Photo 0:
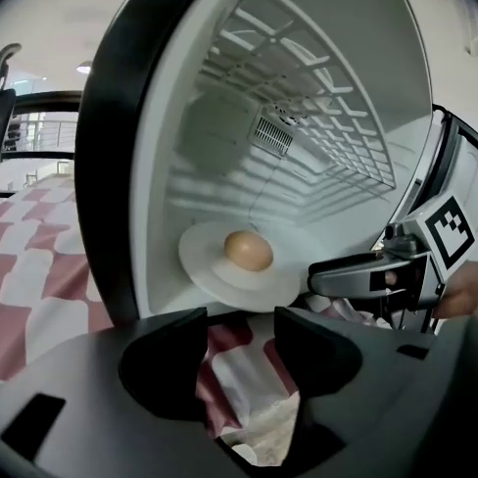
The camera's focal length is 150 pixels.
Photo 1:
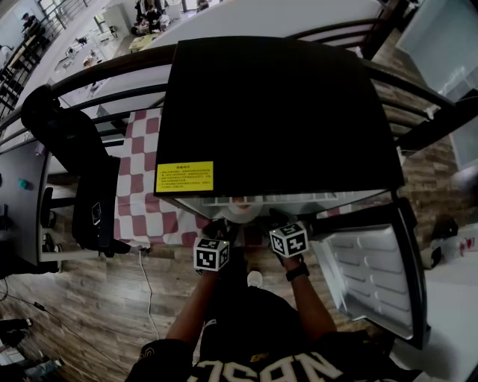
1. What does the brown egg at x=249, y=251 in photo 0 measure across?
5.6 centimeters.
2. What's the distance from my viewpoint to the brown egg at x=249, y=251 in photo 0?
15.0 centimeters.
